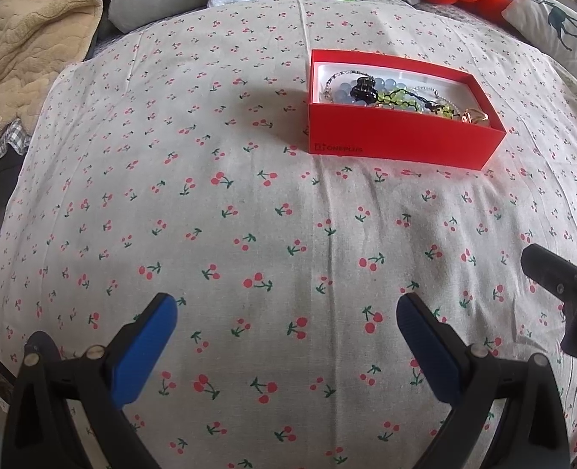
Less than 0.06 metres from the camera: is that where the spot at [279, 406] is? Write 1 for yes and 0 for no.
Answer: 0
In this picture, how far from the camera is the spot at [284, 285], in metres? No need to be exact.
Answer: The spot at [284, 285] sits about 0.16 metres away.
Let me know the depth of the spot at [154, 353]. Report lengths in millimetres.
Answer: 82 millimetres.
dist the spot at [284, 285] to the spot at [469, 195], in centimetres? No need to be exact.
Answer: 17 centimetres
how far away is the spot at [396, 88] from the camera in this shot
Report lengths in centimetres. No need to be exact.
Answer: The spot at [396, 88] sits about 19 centimetres away.
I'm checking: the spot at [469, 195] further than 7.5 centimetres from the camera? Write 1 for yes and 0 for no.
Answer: 1
